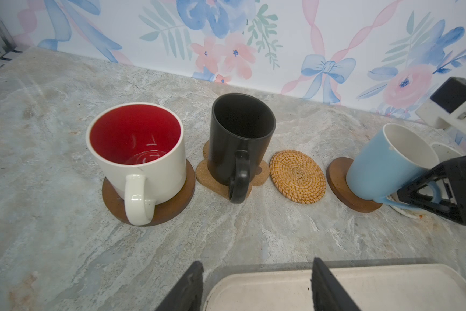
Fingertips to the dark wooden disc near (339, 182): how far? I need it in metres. roughly 0.283 m
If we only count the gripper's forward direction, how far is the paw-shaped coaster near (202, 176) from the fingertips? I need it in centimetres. Something like 17.3 cm.
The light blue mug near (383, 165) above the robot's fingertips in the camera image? Yes.
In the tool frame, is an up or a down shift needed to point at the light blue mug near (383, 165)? To aim directly at the light blue mug near (383, 165), the end effector must shift, in its own frame, down.
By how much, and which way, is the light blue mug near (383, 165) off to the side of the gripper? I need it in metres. Roughly 0.186 m to the right for the light blue mug near (383, 165).
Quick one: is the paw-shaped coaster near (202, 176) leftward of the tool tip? yes
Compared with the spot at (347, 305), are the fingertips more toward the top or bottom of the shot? The fingertips are closer to the top edge than the spot at (347, 305).
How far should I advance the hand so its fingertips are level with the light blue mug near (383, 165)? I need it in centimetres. Approx. 16.6 cm.
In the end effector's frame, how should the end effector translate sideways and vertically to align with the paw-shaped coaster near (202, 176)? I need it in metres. The sideways and vertical offset from the gripper's axis to the paw-shaped coaster near (202, 176) is 0.074 m to the left and 0.046 m down.
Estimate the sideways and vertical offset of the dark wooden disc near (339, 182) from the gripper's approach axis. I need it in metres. Aligning the claw with the dark wooden disc near (339, 182) in the tool frame takes 0.159 m to the right and 0.084 m down.
